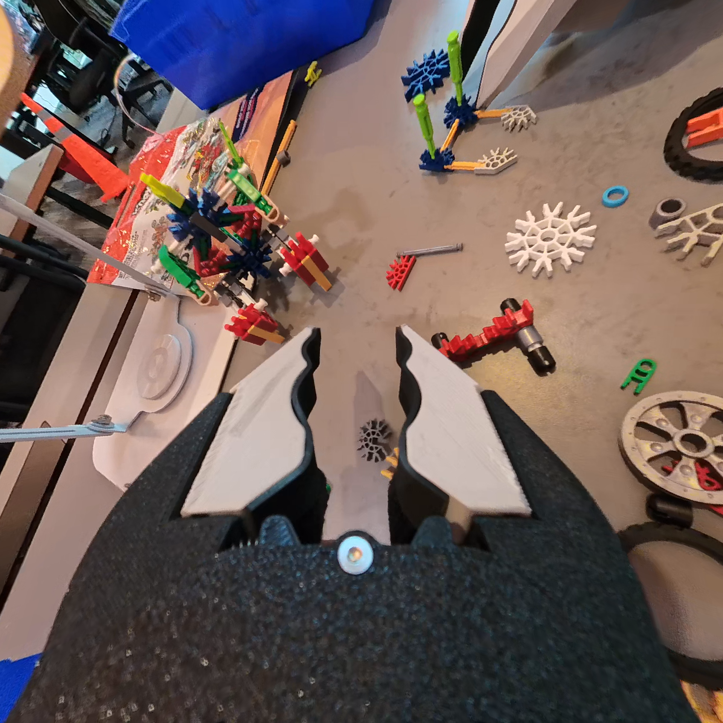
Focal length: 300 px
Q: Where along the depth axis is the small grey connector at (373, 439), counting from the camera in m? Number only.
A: 0.170
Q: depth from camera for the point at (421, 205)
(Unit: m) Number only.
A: 0.199
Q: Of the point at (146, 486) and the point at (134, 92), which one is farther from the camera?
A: point at (134, 92)
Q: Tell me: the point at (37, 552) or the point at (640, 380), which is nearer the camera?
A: point at (640, 380)
